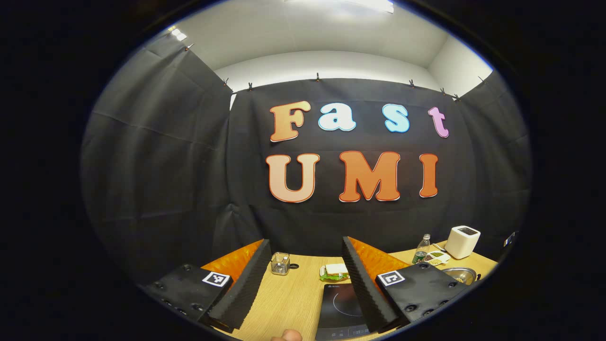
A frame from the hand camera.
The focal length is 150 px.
Query: please estimate depth for pixel [213, 164]
[cm] Leave out the unit.
Result: 75.9
Query: Would pixel [183, 196] be farther from the viewpoint than pixel [302, 208]?
Result: No.
Query: Please report the distance between the lens and pixel [317, 152]. [cm] Leave out the unit.
Result: 86.5
Query: Work out how far pixel [271, 61] is from the camera's viewpoint. [cm] Leave out the unit.
Result: 151.0
Query: I want to know how far pixel [178, 192] is from the camera. [cm] Leave out the unit.
Result: 49.1
Query: What's the z-distance of pixel [309, 86] from the camera (cm)? Leave out the unit.
Result: 94.3
